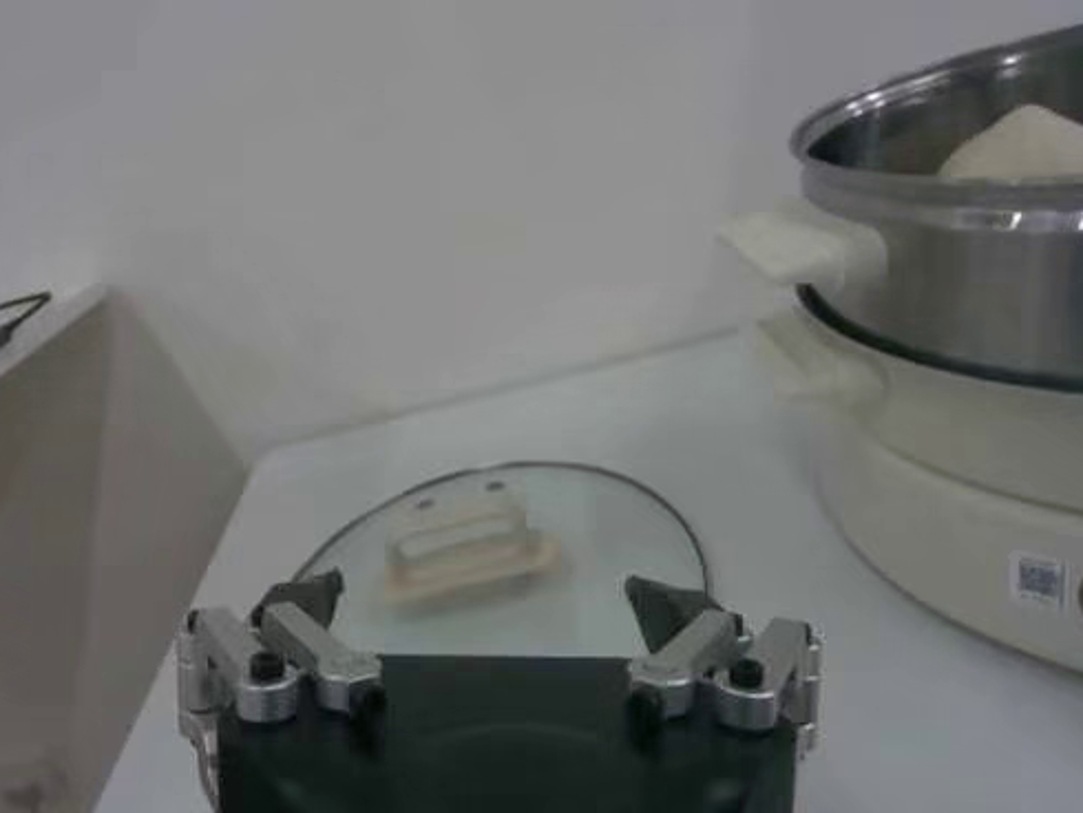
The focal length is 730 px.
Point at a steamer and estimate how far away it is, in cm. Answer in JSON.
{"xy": [986, 473], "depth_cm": 29.4}
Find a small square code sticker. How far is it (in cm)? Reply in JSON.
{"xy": [1035, 582], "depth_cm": 29.9}
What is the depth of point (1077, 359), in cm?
24.5
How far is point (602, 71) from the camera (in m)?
0.567
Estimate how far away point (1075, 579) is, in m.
0.286
